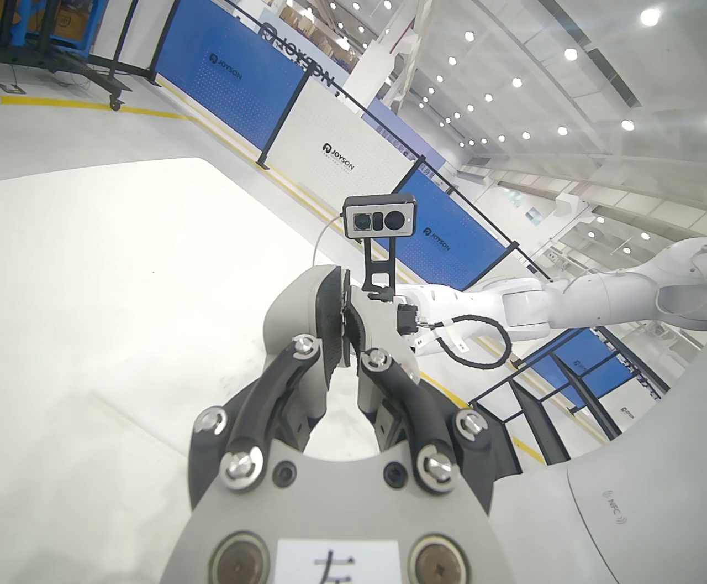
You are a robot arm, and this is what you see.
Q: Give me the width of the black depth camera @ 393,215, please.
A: 3.8 cm.
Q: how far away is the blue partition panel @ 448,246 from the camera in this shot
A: 293.9 cm.
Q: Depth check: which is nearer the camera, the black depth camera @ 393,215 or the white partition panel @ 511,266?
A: The black depth camera.
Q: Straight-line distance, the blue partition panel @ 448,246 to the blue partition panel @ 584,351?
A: 203.6 cm.
